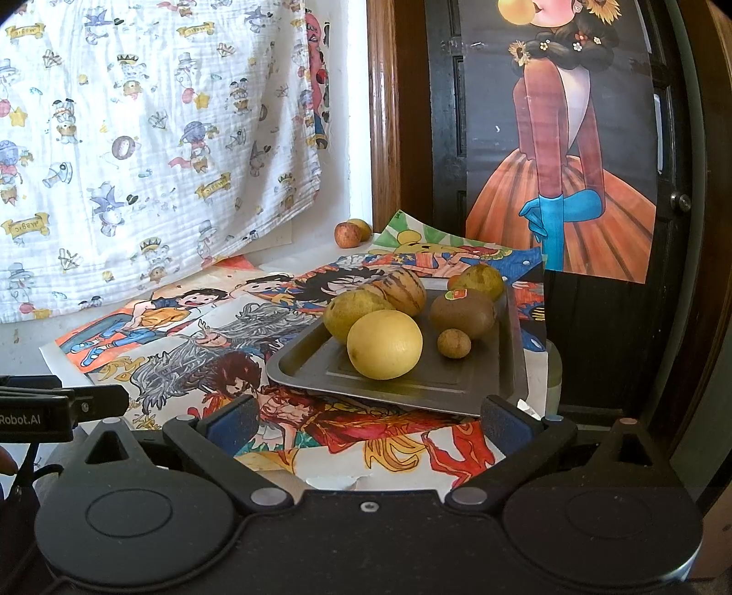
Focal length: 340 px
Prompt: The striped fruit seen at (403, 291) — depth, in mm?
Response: Estimated at 366 millimetres.

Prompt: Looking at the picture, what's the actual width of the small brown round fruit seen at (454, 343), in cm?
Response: About 3.0 centimetres across.

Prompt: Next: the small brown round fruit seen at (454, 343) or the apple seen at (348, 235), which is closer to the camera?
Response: The closer one is the small brown round fruit.

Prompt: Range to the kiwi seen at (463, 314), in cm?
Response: 29.9 centimetres from the camera.

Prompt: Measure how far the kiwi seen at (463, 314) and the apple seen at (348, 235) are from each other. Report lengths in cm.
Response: That's roughly 50.3 centimetres.

